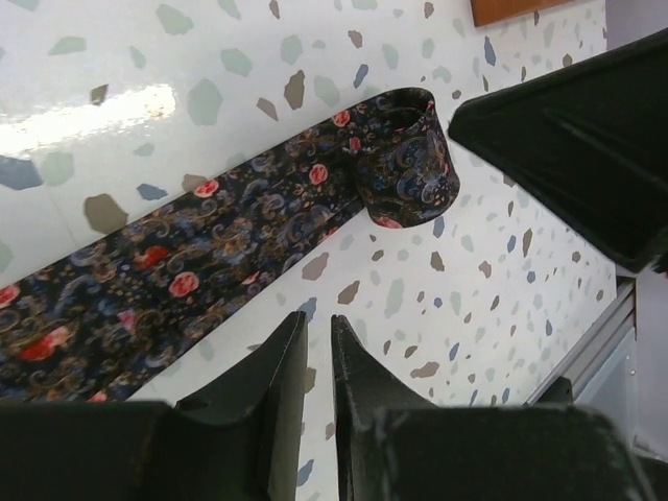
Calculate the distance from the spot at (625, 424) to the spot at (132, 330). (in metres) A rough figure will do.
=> approximately 0.69 metres
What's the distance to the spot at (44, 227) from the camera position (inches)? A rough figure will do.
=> approximately 6 inches
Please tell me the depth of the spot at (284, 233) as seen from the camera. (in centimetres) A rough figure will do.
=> approximately 21 centimetres
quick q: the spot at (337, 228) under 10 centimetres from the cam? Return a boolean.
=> false
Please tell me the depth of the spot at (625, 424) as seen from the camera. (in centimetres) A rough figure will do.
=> approximately 59 centimetres
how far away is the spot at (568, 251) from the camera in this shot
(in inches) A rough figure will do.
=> approximately 17 inches
